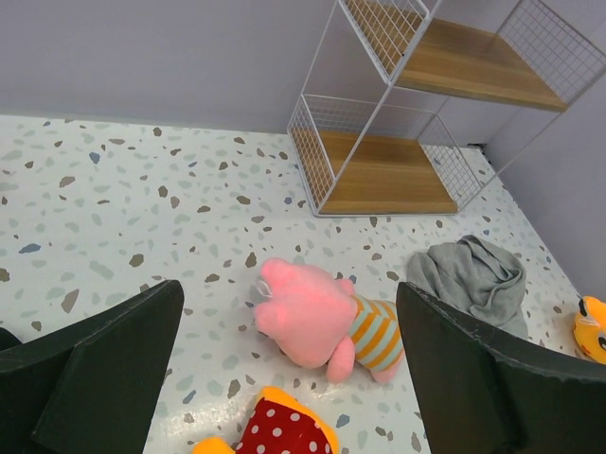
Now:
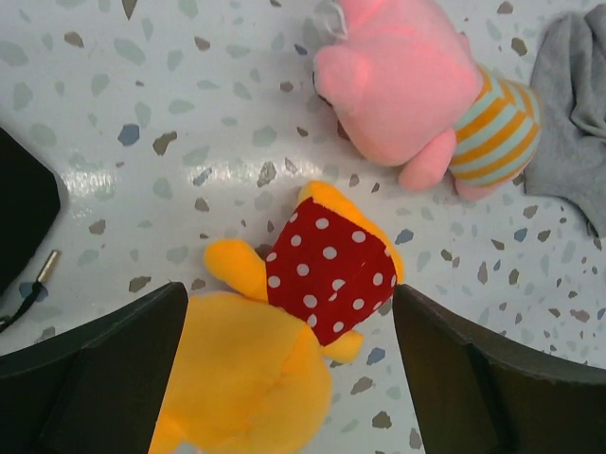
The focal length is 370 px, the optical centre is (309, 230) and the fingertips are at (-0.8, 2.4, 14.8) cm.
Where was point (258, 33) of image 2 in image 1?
[222, 300]
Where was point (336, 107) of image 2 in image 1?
[270, 336]
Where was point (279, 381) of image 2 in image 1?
out of view
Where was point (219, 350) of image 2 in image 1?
out of view
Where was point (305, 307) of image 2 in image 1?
out of view
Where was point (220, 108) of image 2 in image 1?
[200, 348]
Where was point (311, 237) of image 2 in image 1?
[265, 424]
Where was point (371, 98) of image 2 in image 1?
[290, 328]
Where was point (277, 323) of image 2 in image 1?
out of view
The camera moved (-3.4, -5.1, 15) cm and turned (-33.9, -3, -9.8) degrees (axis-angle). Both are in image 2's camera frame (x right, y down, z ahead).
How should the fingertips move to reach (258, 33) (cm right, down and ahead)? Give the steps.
In image 1: (222, 300)
Lens distortion: small, but the shift is too small to rely on once the turn is undone
Depth ≈ 27.0 cm
Right of the camera = (x - centre x) × depth / focal length = (258 - 309) × 27.0 / 370 = -3.7 cm
Down from the camera = (y - centre y) × depth / focal length = (33 - 230) × 27.0 / 370 = -14.4 cm
From the fingertips = (right, down, depth) - fingertips = (-3.7, -14.4, 27.0) - (-0.8, 2.4, 14.8) = (-2.9, -16.8, 12.2) cm
Between the fingers? no
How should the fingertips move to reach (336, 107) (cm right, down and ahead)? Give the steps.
In image 1: (270, 336)
Lens distortion: small
Without the rotation = (270, 336) rotated by (33.9, 3, 9.8) degrees = (291, 105)
Disparity in x = 291 - 336 = -45 px
Pixels from centre = 291 - 309 = -18 px
Depth = (focal length × move right - pixels from centre × move ahead) / disparity = (370 × (-3.4) - (-18) × 15) / (-45) = (-1258 - (-270)) / (-45) = -988 / (-45) = 22.0 cm
Right of the camera = (x - centre x) × depth / focal length = (336 - 309) × 22.0 / 370 = 1.6 cm
Down from the camera = (y - centre y) × depth / focal length = (107 - 230) × 22.0 / 370 = -7.3 cm
From the fingertips = (right, down, depth) - fingertips = (1.6, -7.3, 22.0) - (-0.8, 2.4, 14.8) = (2.4, -9.7, 7.2) cm
Between the fingers? no
